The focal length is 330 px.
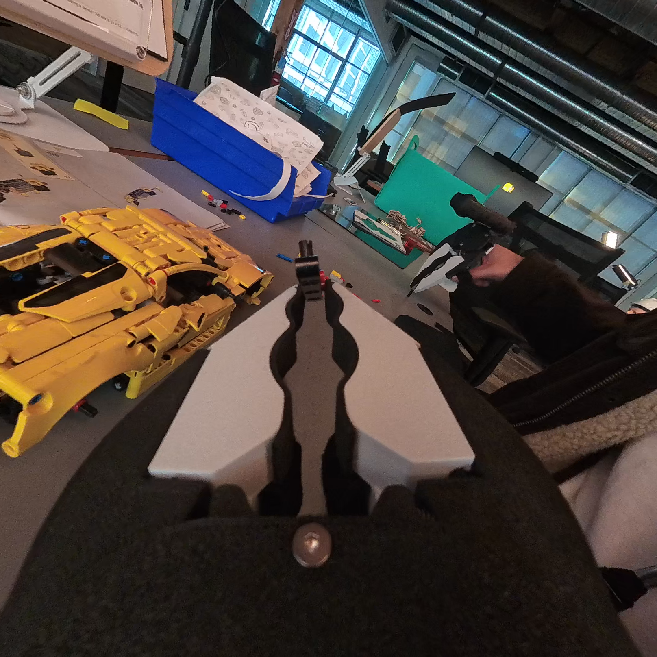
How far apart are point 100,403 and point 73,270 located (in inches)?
2.95

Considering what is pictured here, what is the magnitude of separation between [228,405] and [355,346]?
0.131 ft

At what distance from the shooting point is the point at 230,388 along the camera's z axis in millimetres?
82

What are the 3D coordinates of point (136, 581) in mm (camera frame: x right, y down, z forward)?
(-27, 35, 46)

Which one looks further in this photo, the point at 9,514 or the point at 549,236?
the point at 549,236

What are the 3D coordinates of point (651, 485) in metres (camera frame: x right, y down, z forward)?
(0.219, 0.105, 0.234)

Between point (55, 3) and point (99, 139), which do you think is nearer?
point (55, 3)

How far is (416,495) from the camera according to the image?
63 millimetres

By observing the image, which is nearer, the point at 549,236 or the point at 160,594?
the point at 160,594

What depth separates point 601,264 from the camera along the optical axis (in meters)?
1.048

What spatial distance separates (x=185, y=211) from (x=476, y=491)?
46.1cm

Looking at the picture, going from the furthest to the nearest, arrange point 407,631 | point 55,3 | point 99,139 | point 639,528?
point 99,139, point 55,3, point 639,528, point 407,631

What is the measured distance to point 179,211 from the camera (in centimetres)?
41.5

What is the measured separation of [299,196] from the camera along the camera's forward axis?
63.0 centimetres

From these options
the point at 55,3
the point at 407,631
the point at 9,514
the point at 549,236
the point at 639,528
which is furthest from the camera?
the point at 549,236

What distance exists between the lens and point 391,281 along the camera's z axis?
2.151 ft

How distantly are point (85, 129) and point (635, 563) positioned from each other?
75.7cm

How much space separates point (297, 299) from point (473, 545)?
0.088 metres

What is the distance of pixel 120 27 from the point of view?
0.352 m

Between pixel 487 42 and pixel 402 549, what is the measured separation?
21.372ft

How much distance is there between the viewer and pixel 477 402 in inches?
3.18

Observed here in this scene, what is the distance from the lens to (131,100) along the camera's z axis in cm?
320.1

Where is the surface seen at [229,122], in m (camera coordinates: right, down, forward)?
(-0.183, -0.383, 0.584)
